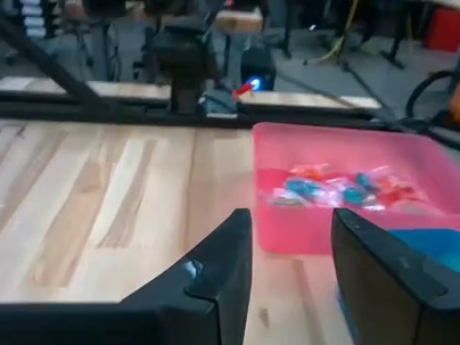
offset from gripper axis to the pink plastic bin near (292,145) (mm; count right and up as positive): (25, -102)
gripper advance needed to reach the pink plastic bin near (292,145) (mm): 405
